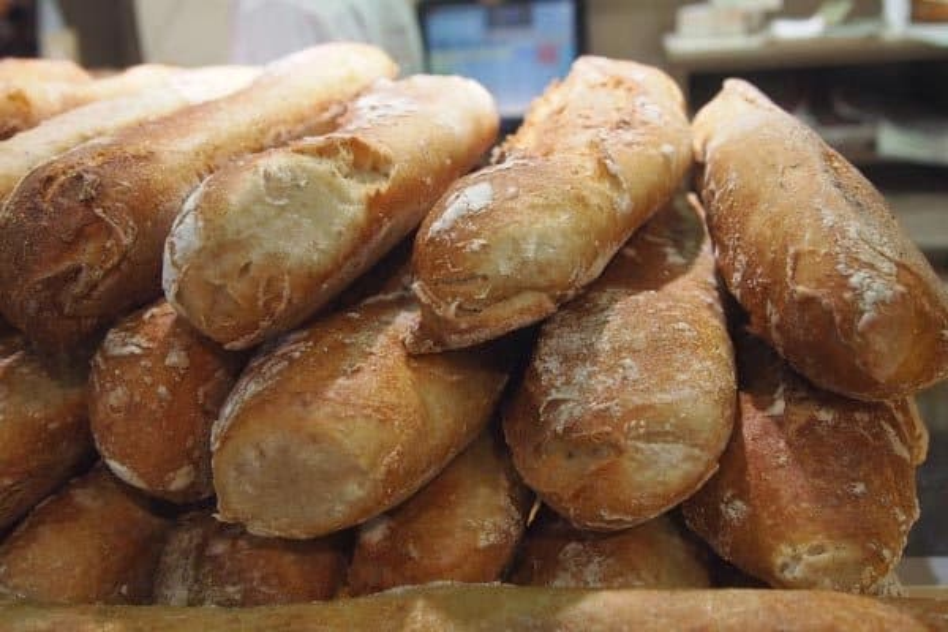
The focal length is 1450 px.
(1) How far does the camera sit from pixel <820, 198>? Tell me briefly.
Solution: Seen from the camera, pixel <820, 198> lies at a depth of 75.5 centimeters.
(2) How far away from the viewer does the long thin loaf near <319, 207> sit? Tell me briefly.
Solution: Looking through the camera, the long thin loaf near <319, 207> is about 73.1 centimeters away.
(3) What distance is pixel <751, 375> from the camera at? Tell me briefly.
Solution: The range from the camera to pixel <751, 375> is 77.1 centimeters.
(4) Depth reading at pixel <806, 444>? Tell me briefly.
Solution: The camera sees pixel <806, 444> at a depth of 71.2 centimeters.
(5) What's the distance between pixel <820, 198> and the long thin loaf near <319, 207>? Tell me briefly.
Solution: Pixel <820, 198> and the long thin loaf near <319, 207> are 25.9 centimeters apart.
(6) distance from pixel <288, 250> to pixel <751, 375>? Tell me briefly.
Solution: The direct distance between pixel <288, 250> and pixel <751, 375> works out to 25.3 centimeters.
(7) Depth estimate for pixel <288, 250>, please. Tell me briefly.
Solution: Measured from the camera, pixel <288, 250> is 71.9 centimeters away.
